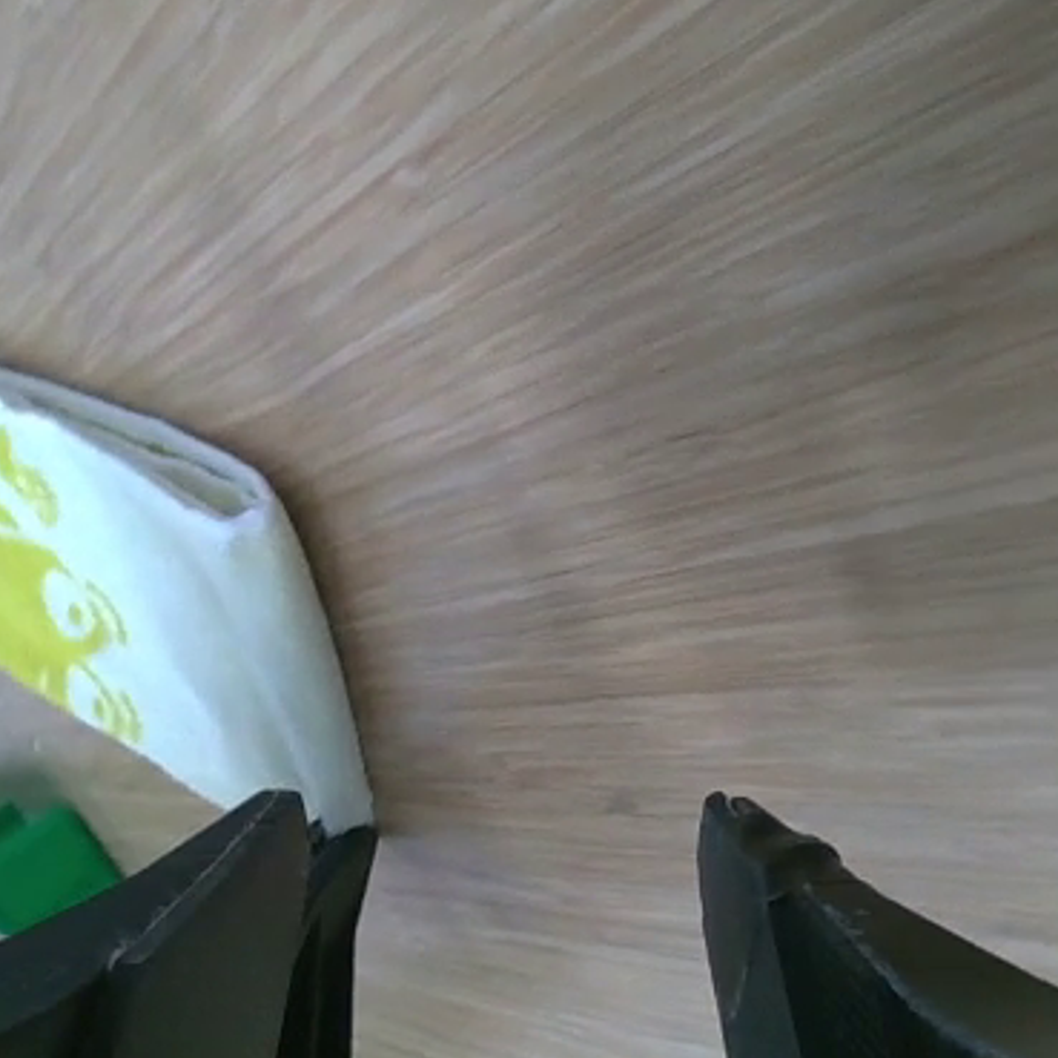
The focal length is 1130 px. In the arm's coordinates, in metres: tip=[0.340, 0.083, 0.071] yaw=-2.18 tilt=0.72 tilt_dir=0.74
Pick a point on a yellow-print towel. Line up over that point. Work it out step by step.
Yellow-print towel: at (124, 563)
Going straight down, the gripper lands at: (738, 601)
Gap right in the image ≈ -0.165 m
Gap up in the image ≈ -0.061 m (measured in the arm's xy plane; from this camera angle, the point appears above the landing spot)
Image right, in the arm's axes = (cos(yaw), sin(yaw)) = (cos(-2.18), sin(-2.18)) = (-0.572, -0.820)
Image up, in the arm's axes = (-sin(yaw), cos(yaw)) = (0.820, -0.572)
Move = gap right × image right + gap up × image up = -0.165 × (-0.572, -0.820) + (-0.061) × (0.820, -0.572) = (0.044, 0.170) m
Target = tip + move = (0.340, 0.083) + (0.044, 0.170) = (0.384, 0.253) m
Length of the move = √(0.044² + 0.170²) = 0.176 m
Lined up before the move (within 0.02 m)? 0.176 ≥ 0.02, so no
